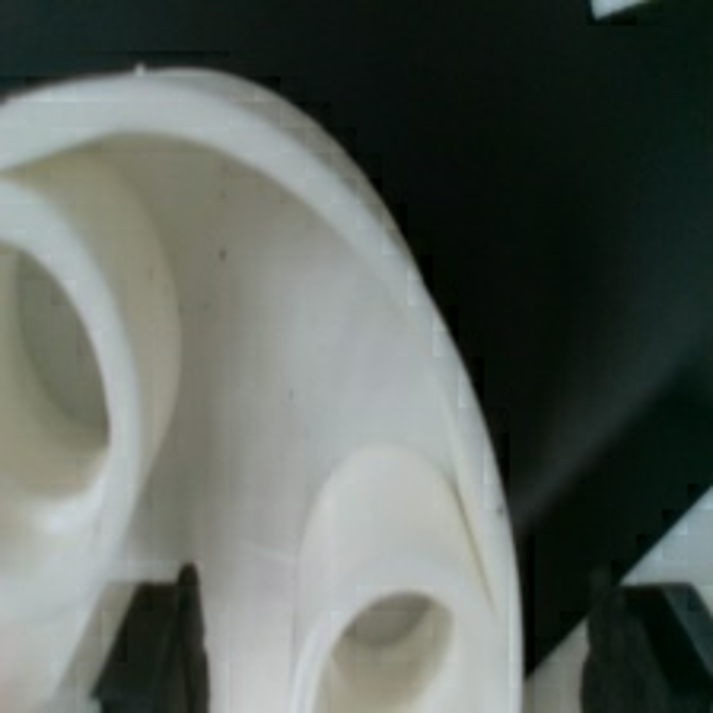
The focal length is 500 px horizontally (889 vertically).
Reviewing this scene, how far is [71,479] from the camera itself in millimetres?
83

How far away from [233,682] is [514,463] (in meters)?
0.062

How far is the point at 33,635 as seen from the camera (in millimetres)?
91

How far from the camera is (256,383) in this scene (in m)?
0.092

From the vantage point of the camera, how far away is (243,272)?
0.288ft

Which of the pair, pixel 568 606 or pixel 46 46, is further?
pixel 568 606

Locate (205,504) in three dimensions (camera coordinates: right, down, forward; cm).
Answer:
(-2.9, 1.6, 9.4)

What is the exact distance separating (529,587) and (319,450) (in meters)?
0.049

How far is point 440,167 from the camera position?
0.091m

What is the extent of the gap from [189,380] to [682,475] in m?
0.100

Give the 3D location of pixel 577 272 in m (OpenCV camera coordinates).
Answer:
(0.042, -0.009, 0.097)

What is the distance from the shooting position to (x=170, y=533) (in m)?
0.088

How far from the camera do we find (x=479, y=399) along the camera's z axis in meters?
0.099

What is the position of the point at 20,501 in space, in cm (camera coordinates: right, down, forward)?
(-5.4, 1.3, 8.0)

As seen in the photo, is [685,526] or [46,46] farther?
[685,526]

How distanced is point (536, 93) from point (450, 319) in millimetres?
27

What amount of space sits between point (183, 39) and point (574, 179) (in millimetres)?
71

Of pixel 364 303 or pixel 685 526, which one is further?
pixel 685 526

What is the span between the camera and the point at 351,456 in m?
0.093

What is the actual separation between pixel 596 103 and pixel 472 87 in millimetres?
23

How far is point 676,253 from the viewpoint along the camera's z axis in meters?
0.098
